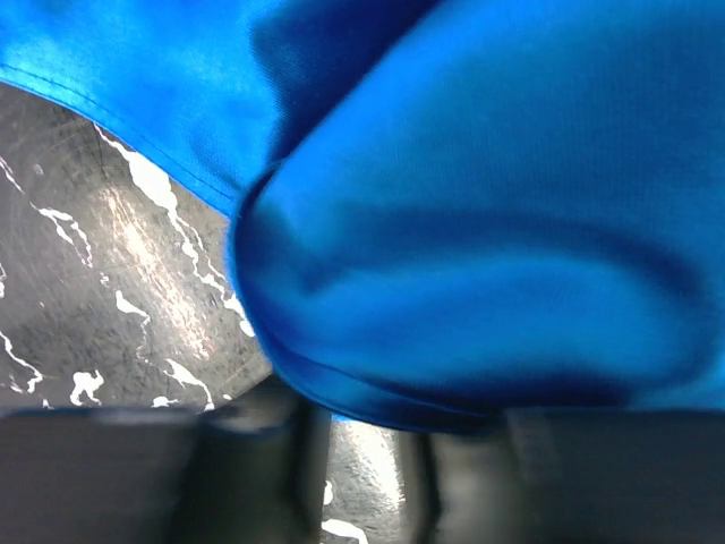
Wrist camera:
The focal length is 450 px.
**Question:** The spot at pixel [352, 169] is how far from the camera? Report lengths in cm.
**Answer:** 9.0

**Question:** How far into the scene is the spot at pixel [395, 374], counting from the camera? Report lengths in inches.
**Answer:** 3.3

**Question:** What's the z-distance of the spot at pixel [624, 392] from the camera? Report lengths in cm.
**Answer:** 8.3

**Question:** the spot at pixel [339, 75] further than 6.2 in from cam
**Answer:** No.

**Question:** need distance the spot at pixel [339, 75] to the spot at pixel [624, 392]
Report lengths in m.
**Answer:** 0.093

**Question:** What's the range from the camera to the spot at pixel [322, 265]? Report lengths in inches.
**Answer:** 3.4

